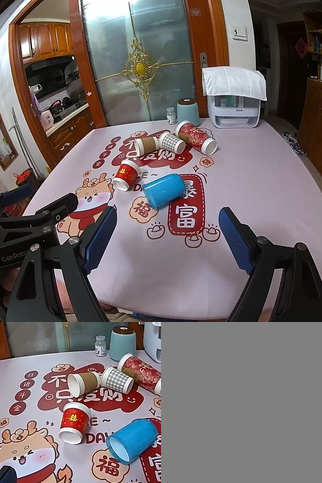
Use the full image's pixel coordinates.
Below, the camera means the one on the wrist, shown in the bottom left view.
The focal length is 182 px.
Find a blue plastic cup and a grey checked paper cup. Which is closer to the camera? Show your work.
Blue plastic cup: at (132, 440), depth ≈ 35.9 cm
Grey checked paper cup: at (117, 379), depth ≈ 54.2 cm
Compare the depths: 35.9 < 54.2
Closer: blue plastic cup
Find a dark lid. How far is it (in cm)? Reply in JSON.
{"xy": [123, 330], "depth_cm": 66.9}
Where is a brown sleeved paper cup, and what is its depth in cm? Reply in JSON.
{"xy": [83, 384], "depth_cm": 53.2}
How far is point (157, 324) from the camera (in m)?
0.585
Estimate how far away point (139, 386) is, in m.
0.601
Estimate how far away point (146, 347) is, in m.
0.761
